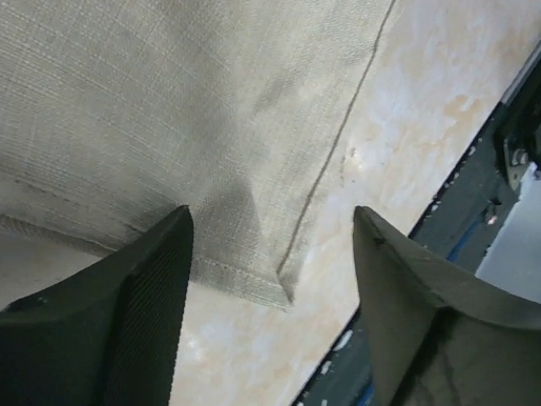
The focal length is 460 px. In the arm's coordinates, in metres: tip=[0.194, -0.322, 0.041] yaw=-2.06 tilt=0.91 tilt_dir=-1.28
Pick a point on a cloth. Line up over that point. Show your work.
Cloth: at (94, 62)
Where the gripper would land: (221, 196)
Gap right in the picture ≈ -0.044 m
Gap up in the picture ≈ 0.051 m
Picture right, in the arm's axes = (cos(yaw), sin(yaw)) = (cos(-2.06), sin(-2.06)) = (-0.470, -0.883)
Picture up, in the arm's axes = (-sin(yaw), cos(yaw)) = (0.883, -0.470)
Move = gap right × picture right + gap up × picture up = -0.044 × (-0.470, -0.883) + 0.051 × (0.883, -0.470) = (0.066, 0.015) m
Goal = tip + move = (0.194, -0.322) + (0.066, 0.015) = (0.260, -0.307) m
Distance to move = √(0.066² + 0.015²) = 0.068 m
Lined up before moving (within 0.02 m)? 0.068 ≥ 0.02, so no
